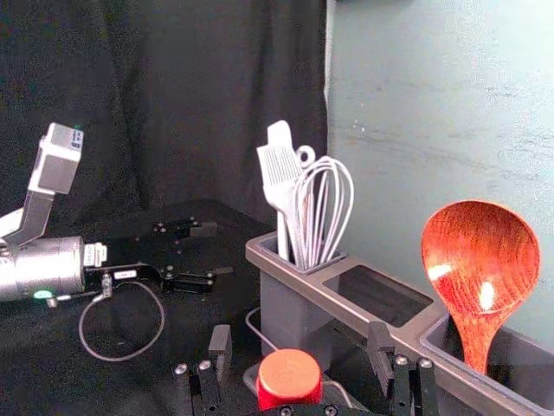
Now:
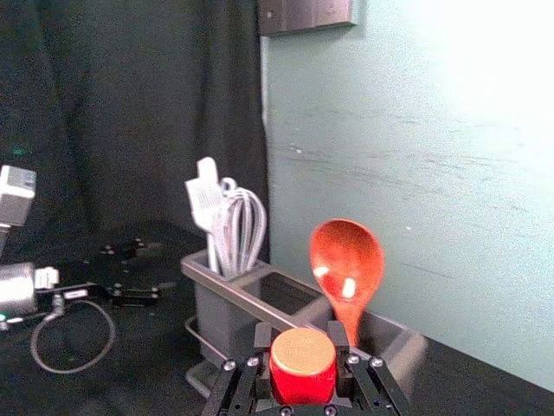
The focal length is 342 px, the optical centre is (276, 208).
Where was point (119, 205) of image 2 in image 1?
[170, 183]
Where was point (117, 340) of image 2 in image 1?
[167, 328]
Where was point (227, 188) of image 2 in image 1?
[304, 159]
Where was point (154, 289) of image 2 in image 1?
[209, 275]
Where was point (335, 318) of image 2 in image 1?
[454, 334]
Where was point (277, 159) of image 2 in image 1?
[337, 139]
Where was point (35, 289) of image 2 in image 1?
[84, 267]
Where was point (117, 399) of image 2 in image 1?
[166, 396]
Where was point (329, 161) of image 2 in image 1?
[398, 141]
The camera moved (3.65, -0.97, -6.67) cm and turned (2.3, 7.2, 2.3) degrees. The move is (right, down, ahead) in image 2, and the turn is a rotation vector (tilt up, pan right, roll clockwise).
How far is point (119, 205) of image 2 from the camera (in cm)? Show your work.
Match in image 1: (170, 183)
Lens distortion: small
With the camera's turn undone = (170, 183) rotated by (-2.3, -7.2, -2.3) degrees = (120, 201)
Disparity in y = 201 - 205 = -4 px, too small to triangulate
Depth by eye ~ 85.2 cm
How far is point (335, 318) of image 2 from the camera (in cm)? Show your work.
Match in image 1: (454, 334)
Lens distortion: small
With the camera's turn undone = (454, 334) rotated by (-2.3, -7.2, -2.3) degrees = (409, 336)
Disparity in x = 409 - 335 = 74 px
Pixels from centre = 409 - 276 = 133 px
Depth = (focal length * move right - pixels from centre * move ahead) / disparity = (342 * 3.65 - 133 * (-6.67)) / 74 = (1248.3 - (-887.11)) / 74 = 2135.41 / 74 = 28.9 cm
